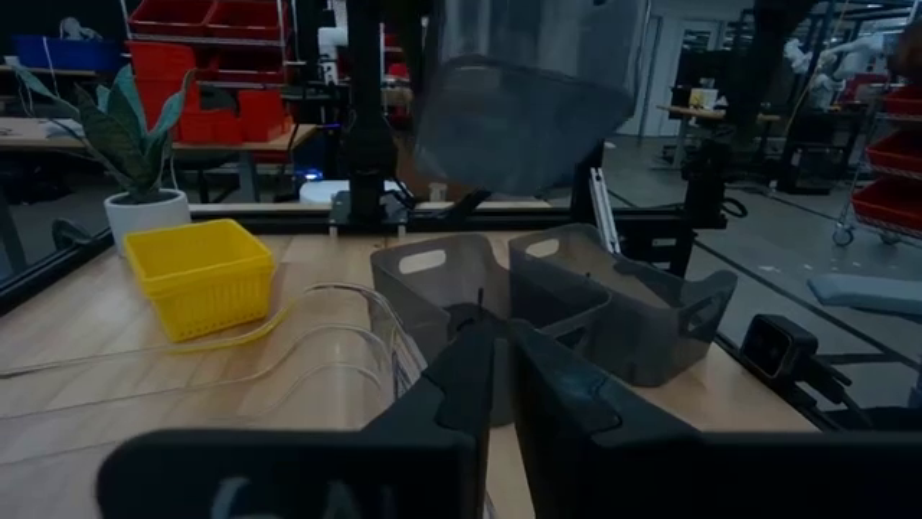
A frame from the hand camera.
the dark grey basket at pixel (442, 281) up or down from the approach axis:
down
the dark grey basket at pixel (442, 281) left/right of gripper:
left
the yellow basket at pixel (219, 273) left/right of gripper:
left
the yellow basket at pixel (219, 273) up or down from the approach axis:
down
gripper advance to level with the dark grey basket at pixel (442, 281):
383 millimetres
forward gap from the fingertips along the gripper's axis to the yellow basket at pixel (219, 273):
304 millimetres
